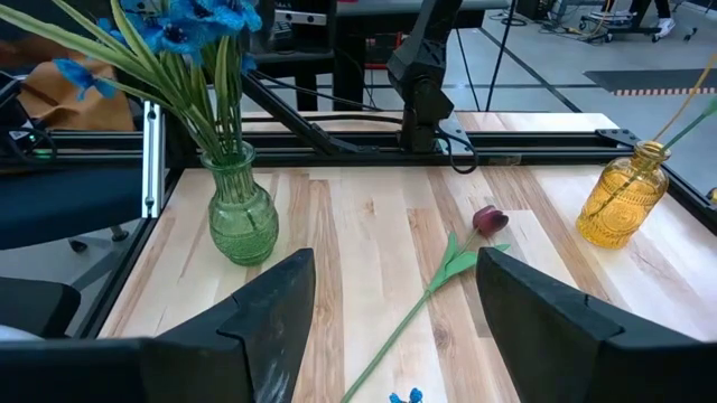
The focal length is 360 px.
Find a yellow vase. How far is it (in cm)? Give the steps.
Location: (631, 188)
Endpoints: (589, 241), (661, 144)
Size in the image = √((661 − 589)² + (241 − 144)²) = 121 px
Physical size ≈ 13.5 cm
Distance = focal length × physical size ÷ size in the image = 360 × 13.5 ÷ 121 = 40.2 cm
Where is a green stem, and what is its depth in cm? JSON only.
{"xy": [427, 294], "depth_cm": 38.6}
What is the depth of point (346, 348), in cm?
34.1
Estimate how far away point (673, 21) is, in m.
4.390
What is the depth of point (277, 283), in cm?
7.9
